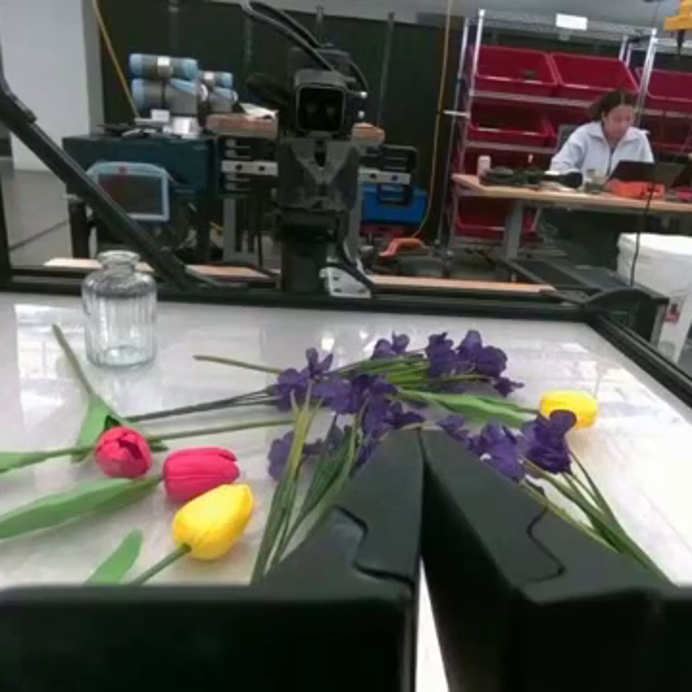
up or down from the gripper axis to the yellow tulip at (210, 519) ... down
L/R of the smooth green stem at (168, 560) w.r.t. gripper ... left
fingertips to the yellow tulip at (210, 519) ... 24cm
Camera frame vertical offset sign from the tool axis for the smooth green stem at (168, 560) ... down
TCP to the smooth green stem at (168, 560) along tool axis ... 16cm
